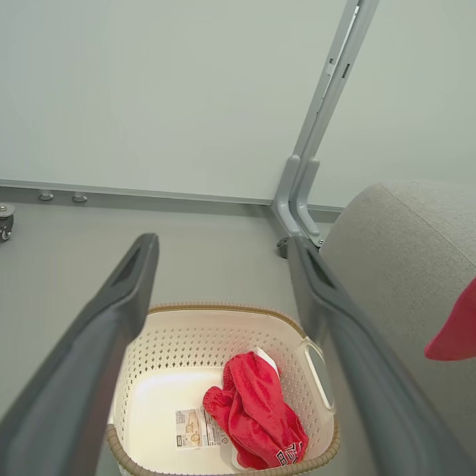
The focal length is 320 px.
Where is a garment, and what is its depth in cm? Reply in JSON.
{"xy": [246, 407], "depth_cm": 45.1}
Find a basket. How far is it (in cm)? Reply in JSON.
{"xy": [194, 334], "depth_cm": 53.9}
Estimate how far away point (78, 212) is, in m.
0.89
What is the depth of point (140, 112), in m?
0.78
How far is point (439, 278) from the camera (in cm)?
47.3
